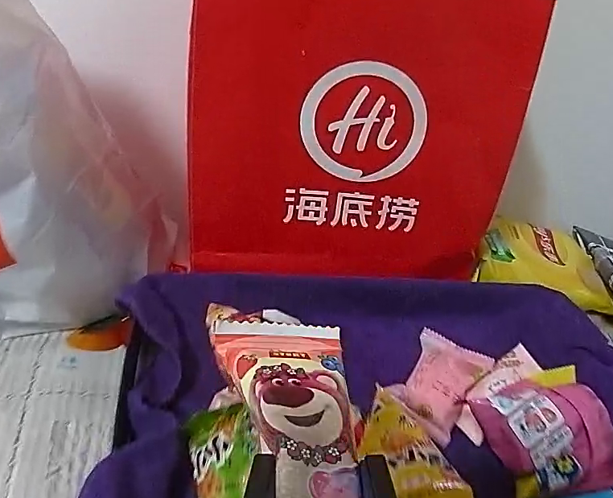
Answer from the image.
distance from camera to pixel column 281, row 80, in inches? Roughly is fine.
12 in from the camera.

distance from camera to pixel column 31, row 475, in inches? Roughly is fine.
9 in from the camera.

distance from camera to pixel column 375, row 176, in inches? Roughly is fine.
13 in from the camera.

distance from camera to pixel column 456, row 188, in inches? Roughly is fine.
14 in from the camera.

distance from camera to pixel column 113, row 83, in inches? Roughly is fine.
15 in from the camera.

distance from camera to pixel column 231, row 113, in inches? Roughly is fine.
12 in from the camera.

